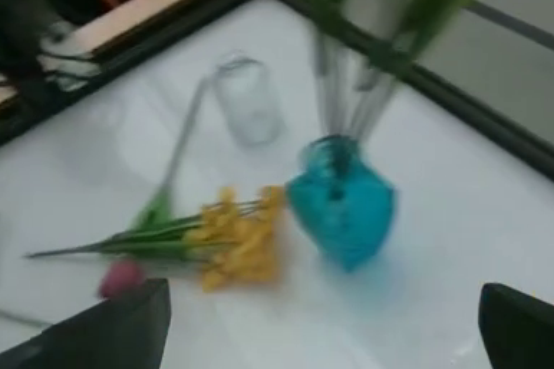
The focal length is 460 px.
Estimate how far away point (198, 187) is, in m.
0.51
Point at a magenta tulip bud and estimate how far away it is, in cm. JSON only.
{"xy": [125, 277], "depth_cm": 42.4}
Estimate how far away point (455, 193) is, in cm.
43.5
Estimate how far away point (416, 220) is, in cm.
42.8
